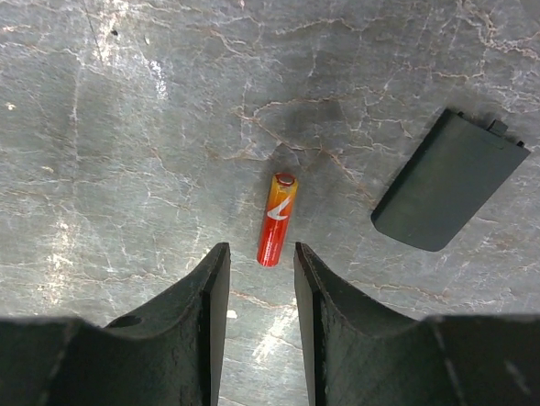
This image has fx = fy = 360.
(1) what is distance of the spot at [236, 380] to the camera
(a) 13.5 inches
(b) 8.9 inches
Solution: (b)
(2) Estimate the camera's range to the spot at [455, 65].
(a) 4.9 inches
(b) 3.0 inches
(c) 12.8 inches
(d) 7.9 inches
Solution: (a)
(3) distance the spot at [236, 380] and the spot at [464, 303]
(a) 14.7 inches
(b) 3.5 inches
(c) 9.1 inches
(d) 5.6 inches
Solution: (d)
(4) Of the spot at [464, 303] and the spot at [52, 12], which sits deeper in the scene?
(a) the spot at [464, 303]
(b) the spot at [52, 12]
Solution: (a)
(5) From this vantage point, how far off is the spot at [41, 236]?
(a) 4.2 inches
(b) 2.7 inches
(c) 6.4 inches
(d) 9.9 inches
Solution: (c)
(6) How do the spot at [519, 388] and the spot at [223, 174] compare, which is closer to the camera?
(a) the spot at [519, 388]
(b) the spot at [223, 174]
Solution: (a)
